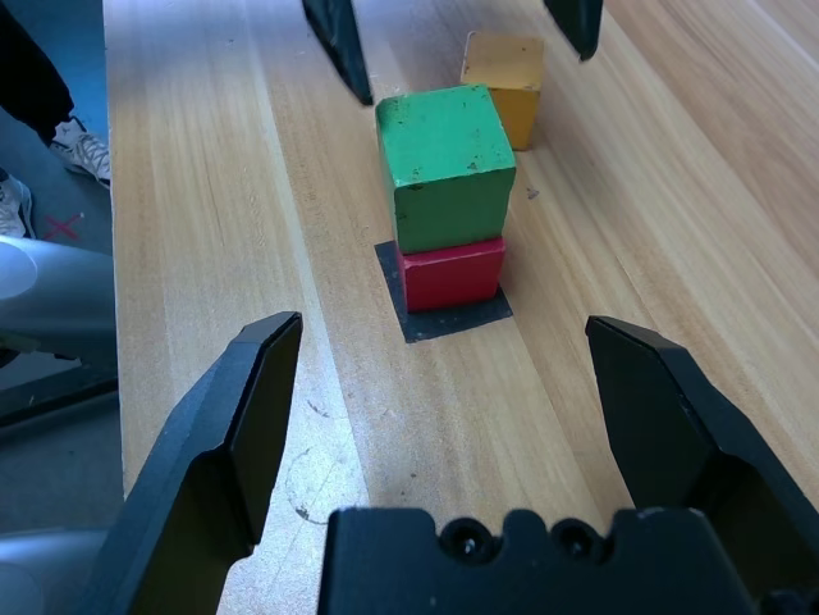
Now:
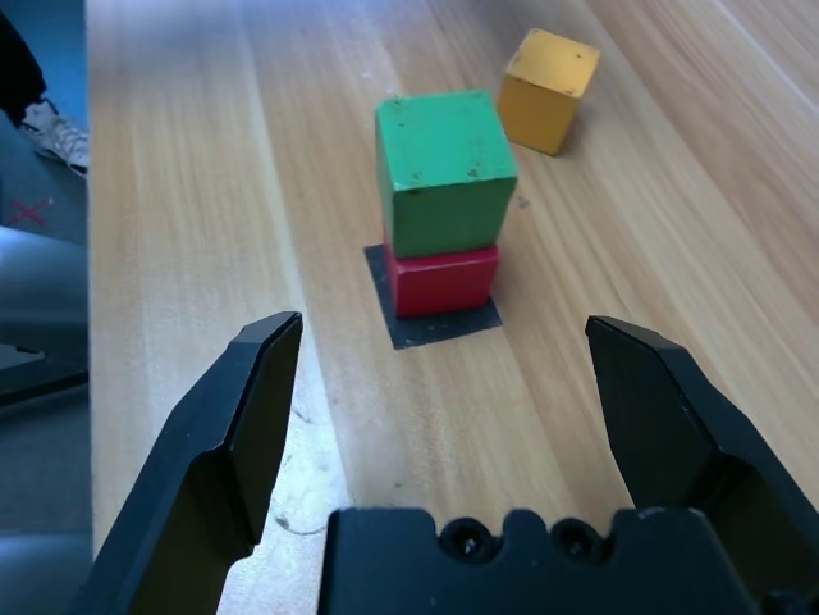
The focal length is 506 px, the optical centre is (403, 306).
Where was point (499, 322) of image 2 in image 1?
[510, 313]
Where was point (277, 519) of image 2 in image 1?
[296, 510]
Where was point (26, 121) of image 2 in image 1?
[56, 139]
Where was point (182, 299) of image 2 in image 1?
[201, 301]
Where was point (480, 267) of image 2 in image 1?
[486, 259]
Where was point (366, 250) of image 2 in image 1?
[376, 247]
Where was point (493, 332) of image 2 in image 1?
[504, 323]
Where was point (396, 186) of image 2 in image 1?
[397, 182]
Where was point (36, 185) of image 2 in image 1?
[68, 200]
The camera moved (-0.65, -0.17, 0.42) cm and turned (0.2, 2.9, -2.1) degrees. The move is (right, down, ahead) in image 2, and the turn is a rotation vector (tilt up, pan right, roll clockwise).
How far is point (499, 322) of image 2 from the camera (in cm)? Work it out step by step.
In image 1: (510, 313)
Lens distortion: small
Without the rotation = (510, 313) rotated by (-0.2, -2.9, 2.1) degrees = (483, 318)
Parallax in x = 483 - 499 = -16 px
Pixels from centre = 483 - 403 = 80 px
Depth = (focal length * move right - pixels from centre * move ahead) / parallax = (506 * (-0.65) - 80 * 0.42) / (-16) = (-328.9 - 33.6) / (-16) = -362.5 / (-16) = 22.7 cm
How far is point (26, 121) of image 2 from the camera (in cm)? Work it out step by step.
In image 1: (56, 139)
Lens distortion: small
Without the rotation = (56, 139) rotated by (-0.2, -2.9, 2.1) degrees = (24, 121)
Parallax in x = 24 - 26 = -2 px, too small to triangulate
Depth by eye ≈ 112.5 cm
